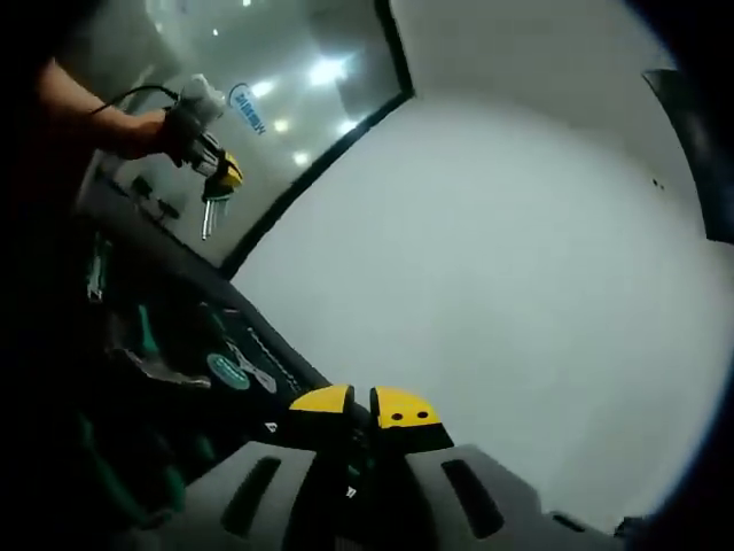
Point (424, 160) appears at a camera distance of 913mm.
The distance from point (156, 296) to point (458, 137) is 1192mm.
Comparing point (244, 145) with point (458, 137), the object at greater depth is point (458, 137).
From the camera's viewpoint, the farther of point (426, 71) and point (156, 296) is point (426, 71).
